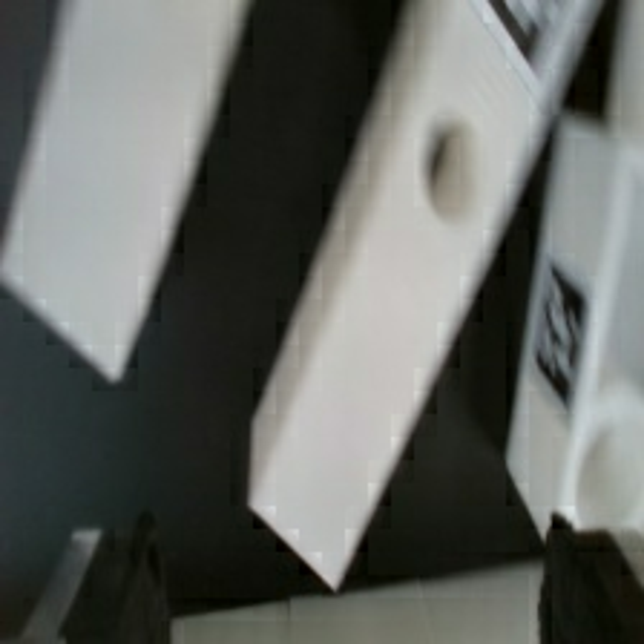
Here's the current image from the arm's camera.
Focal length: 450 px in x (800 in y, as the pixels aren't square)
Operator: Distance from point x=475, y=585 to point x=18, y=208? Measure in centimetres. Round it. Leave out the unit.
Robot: 17
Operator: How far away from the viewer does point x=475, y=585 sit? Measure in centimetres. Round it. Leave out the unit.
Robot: 18
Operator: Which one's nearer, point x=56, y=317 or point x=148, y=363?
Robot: point x=56, y=317
